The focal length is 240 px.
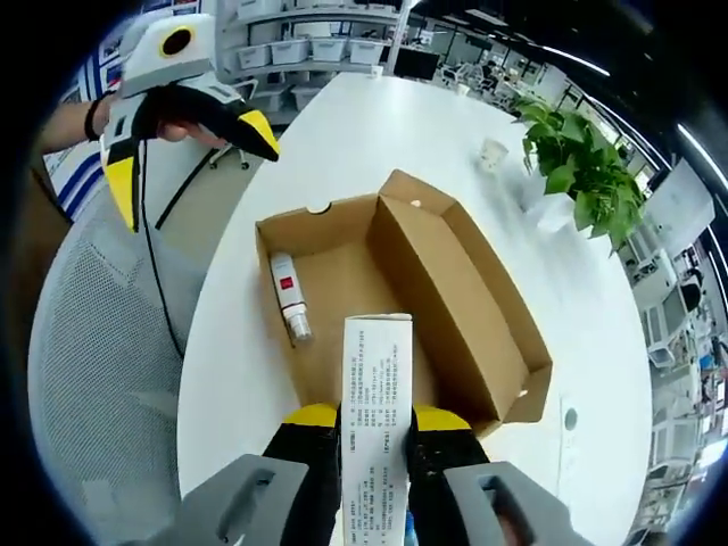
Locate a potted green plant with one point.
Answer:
(580, 171)

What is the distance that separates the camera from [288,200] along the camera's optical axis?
0.369m

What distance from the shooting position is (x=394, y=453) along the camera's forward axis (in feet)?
0.266

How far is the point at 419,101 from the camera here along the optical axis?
0.750m

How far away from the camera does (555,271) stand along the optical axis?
414 mm

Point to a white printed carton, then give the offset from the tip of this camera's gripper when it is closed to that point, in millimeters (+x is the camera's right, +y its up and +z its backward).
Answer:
(377, 421), offset (-11, 6, 43)

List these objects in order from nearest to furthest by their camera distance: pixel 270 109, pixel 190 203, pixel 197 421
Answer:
pixel 197 421 < pixel 190 203 < pixel 270 109

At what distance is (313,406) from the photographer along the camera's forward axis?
0.092m

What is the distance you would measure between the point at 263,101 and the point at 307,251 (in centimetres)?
205.1

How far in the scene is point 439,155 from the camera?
20.64 inches

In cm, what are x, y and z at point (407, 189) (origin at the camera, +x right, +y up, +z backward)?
(4.2, 13.9, -29.8)

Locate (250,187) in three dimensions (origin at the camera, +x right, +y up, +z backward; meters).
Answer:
(-0.234, 0.199, -0.374)

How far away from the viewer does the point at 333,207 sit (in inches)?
10.29

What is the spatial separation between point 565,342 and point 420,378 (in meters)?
0.305

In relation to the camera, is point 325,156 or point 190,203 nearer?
point 325,156

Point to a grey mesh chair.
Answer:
(97,375)

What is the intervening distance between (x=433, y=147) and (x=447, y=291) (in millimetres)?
496

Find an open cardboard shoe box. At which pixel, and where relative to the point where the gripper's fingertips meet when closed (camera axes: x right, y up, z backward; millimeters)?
(455, 307), offset (68, 41, -106)

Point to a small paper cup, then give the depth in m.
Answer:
(493,151), 0.481 m

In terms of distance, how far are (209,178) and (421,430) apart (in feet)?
7.075

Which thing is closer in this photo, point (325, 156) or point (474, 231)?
point (474, 231)

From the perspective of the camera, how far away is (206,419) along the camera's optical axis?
8.02 inches
